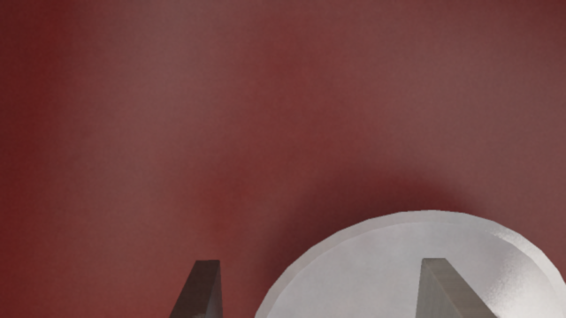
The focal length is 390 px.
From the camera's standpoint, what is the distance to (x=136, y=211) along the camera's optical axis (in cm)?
11.3

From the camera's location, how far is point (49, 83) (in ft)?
0.336

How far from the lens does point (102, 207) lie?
0.368 feet

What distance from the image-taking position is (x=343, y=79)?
0.104m

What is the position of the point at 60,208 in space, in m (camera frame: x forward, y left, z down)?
(0.112, 0.063, 0.014)

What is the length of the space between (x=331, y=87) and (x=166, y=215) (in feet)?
0.193

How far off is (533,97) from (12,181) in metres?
0.144

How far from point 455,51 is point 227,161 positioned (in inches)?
2.63

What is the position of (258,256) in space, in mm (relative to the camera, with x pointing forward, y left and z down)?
(118, 7, 29)

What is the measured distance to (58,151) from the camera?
107 millimetres

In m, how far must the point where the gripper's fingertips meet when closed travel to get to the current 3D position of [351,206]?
0.029

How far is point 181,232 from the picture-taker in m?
0.115

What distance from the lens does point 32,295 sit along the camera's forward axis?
120mm

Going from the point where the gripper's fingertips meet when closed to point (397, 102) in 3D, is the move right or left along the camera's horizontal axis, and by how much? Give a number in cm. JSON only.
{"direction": "right", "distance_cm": 2.2}

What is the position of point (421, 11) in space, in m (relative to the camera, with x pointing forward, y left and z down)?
(0.100, -0.035, -0.037)

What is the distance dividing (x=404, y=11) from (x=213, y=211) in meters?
0.074

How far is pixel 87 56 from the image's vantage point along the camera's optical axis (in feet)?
0.330

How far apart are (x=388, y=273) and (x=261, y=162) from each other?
0.163ft

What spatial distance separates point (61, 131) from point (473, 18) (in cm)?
11.2

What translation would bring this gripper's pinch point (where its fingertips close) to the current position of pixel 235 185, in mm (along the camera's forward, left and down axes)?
(15, 22, -27)

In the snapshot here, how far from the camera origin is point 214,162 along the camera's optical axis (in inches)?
4.30
